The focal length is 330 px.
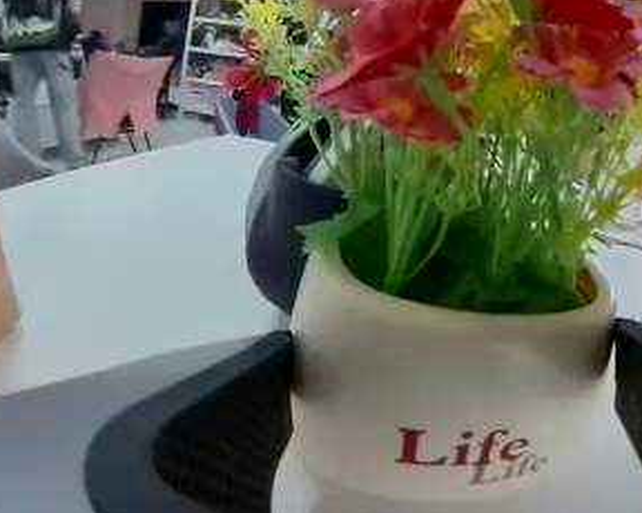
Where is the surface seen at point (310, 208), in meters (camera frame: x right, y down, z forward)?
(-0.005, -0.020, 0.145)

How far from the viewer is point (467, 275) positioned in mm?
103

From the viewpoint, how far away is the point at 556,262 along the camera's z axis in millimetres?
93

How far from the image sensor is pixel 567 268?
0.304ft

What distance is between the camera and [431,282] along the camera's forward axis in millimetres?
109

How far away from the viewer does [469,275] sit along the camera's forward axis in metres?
0.10

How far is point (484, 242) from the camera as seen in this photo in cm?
9.8

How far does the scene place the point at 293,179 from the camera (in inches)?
5.80

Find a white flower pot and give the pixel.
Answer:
[449,460]

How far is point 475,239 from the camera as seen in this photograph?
0.326 ft

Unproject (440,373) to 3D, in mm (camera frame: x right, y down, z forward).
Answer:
(31, 34, 91)
